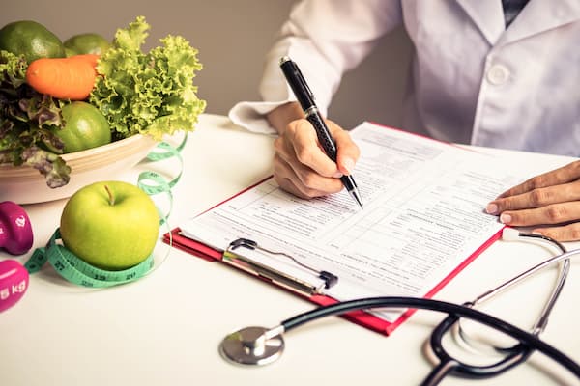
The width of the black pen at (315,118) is 1.1 cm.
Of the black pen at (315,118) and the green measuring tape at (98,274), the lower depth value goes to the green measuring tape.
